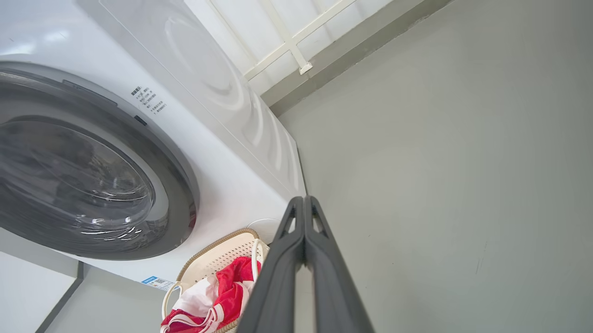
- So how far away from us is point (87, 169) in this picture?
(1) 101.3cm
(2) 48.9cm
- 2
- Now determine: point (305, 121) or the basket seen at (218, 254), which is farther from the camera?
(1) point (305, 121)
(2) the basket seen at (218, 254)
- 1
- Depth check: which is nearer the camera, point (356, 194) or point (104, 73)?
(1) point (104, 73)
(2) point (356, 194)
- 1
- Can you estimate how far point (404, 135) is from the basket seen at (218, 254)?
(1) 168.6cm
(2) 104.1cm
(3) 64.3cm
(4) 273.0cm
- 3
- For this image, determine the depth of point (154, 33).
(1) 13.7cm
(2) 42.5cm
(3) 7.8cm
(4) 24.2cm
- 2
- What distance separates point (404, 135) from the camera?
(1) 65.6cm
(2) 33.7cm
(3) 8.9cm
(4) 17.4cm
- 1
